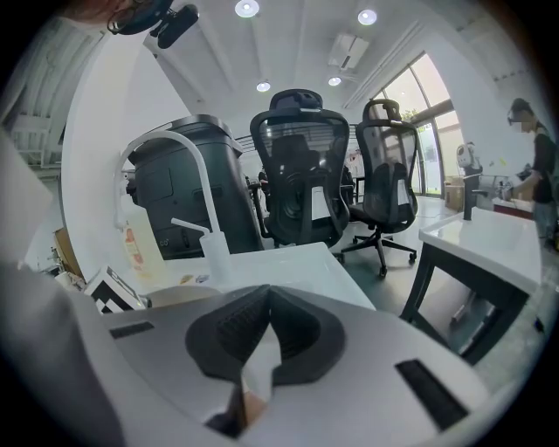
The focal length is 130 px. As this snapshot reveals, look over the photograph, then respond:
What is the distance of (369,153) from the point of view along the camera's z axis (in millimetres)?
637

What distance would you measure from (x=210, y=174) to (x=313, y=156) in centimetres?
48.3

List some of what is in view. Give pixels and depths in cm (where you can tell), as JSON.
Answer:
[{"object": "handle", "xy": [251, 406]}, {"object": "sink stand black office chairs", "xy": [301, 167], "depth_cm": 61.6}]

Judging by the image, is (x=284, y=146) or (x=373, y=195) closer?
(x=284, y=146)

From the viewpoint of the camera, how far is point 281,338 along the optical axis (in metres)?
0.088

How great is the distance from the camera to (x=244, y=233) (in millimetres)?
571

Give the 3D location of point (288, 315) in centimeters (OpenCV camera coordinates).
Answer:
(1.0, 6.4, 8.0)

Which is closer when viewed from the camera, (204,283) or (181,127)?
(204,283)

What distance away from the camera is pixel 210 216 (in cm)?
25.7

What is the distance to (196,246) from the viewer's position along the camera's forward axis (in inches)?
19.87

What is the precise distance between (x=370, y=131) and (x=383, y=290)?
3.245ft

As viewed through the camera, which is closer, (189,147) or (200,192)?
(189,147)

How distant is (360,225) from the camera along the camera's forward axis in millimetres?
1711

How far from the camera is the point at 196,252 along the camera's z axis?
509mm

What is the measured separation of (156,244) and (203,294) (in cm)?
22.5

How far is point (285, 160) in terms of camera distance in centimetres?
58.8

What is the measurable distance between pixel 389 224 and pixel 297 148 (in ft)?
2.391

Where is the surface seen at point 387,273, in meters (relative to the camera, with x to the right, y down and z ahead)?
(0.832, 0.378, 0.767)
